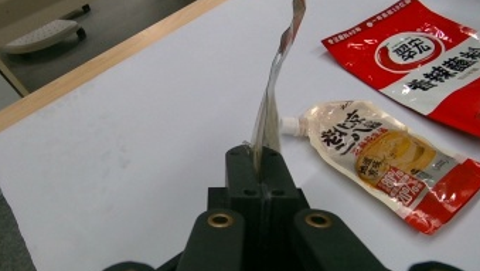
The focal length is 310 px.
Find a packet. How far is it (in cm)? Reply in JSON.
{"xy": [425, 180], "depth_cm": 24.5}
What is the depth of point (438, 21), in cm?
39.1
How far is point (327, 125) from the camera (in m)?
0.316
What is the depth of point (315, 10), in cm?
46.8
